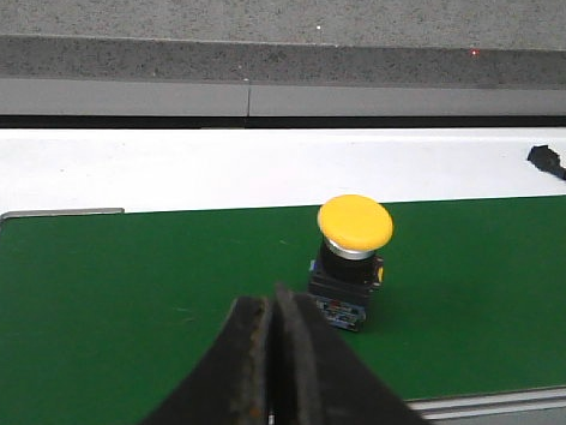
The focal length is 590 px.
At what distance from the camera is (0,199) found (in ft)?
1.556

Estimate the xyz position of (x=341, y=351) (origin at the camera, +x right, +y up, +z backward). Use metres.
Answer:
(0.009, -0.022, -0.093)

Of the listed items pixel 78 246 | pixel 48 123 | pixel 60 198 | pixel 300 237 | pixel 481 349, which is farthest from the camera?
pixel 48 123

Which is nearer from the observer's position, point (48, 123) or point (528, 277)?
point (528, 277)

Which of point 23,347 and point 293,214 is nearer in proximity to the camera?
point 23,347

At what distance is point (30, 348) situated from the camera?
30.8 cm

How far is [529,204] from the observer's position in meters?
0.433

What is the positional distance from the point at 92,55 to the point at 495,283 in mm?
370

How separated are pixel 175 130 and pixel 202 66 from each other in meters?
0.073

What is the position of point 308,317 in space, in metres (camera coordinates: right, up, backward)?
(0.005, -0.019, -0.105)

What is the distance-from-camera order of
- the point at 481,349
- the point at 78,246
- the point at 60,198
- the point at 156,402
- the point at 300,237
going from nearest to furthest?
the point at 156,402 → the point at 481,349 → the point at 78,246 → the point at 300,237 → the point at 60,198

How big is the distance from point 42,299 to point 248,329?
266mm

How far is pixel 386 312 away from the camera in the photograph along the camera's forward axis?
34.9cm

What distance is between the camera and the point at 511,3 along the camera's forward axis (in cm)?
63.0

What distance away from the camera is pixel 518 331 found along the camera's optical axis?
349 mm

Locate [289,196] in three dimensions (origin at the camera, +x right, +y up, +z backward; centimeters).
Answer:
(0.6, 1.4, -51.5)

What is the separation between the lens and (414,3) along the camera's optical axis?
60.8 centimetres

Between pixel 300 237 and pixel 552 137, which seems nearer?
pixel 300 237

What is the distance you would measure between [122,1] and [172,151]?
0.482 ft

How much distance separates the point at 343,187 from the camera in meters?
0.530

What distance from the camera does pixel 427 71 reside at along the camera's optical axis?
55.9 cm

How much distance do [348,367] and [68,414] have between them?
0.784ft

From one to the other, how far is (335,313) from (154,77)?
303mm
